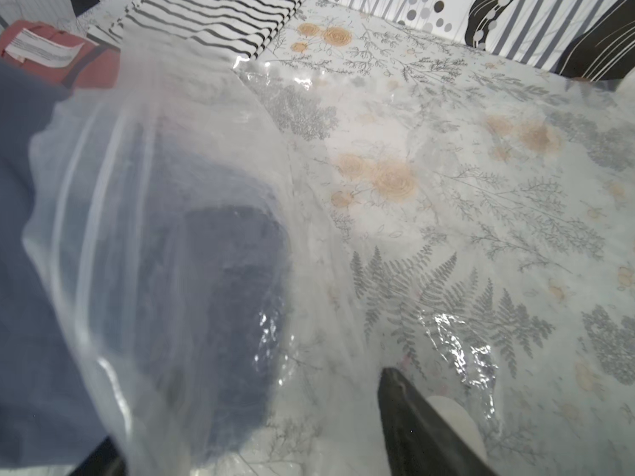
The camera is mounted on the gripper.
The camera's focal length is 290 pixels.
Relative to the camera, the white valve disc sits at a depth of 19 cm.
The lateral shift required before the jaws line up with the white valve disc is 11 cm right.
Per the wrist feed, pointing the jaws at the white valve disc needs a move down.
